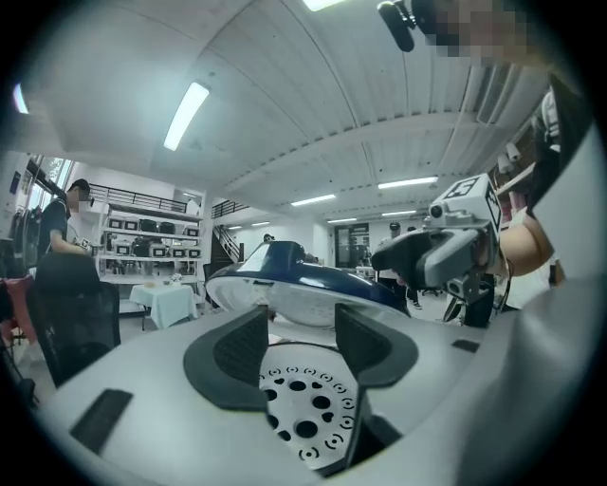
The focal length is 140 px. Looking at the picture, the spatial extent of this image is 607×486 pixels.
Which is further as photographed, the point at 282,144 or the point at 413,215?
the point at 413,215

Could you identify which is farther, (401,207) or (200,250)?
(401,207)

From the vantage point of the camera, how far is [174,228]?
86.34 inches

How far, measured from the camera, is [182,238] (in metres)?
2.302

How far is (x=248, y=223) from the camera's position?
5.644 m

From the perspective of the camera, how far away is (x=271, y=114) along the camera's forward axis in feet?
4.835

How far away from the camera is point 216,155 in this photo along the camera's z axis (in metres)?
2.151

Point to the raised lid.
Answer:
(303, 285)

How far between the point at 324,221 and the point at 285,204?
161.0 centimetres

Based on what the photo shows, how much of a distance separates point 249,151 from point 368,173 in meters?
2.478

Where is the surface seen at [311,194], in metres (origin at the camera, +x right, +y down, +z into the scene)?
(0.293, -1.302, 4.094)

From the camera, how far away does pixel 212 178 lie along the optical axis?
116.90 inches

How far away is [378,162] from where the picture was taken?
2.438m

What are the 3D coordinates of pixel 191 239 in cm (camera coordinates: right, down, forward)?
(-225.5, 2.9, 250.4)

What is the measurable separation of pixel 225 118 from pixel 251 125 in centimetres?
37.9

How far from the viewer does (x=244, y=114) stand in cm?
141.7

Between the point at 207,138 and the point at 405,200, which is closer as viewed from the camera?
the point at 207,138

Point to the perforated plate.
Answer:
(303, 408)

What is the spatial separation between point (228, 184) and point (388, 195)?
454.7 centimetres
